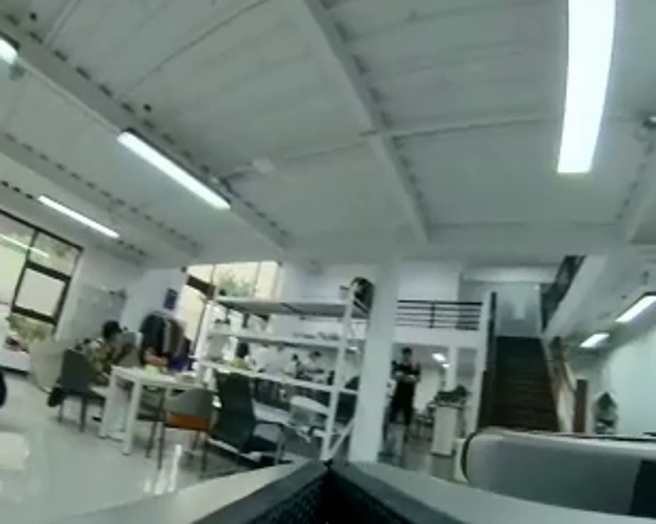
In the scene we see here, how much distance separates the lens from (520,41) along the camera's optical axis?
150.3 cm

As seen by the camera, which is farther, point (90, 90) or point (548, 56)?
point (90, 90)

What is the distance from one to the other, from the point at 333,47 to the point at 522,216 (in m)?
2.46

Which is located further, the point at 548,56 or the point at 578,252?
the point at 578,252

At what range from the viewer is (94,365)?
9.485ft

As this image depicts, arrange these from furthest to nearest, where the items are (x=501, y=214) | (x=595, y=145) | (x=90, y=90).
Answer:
1. (x=501, y=214)
2. (x=90, y=90)
3. (x=595, y=145)

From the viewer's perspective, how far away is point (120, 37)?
6.015ft

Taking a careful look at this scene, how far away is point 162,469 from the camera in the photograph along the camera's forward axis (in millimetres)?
2338

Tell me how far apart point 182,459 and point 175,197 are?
120.37 inches

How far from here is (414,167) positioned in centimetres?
273.8

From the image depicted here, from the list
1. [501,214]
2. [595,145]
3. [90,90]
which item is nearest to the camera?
[595,145]

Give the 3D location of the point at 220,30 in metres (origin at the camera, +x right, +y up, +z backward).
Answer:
(-0.676, 1.488, -1.807)

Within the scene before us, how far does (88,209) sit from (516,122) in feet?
16.87

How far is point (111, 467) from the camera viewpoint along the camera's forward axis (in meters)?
2.05

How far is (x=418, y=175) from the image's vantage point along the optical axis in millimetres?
2831

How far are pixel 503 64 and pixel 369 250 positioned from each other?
8.096 feet

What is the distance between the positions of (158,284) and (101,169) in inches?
96.98

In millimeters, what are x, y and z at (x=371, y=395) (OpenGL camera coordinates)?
(446, -1351, -3079)

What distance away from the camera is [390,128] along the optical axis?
2.29 m

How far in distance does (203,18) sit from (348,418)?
12.266 feet

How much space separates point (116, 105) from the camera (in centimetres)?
241.3

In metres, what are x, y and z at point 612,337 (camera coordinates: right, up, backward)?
(4.533, -1.090, -4.040)
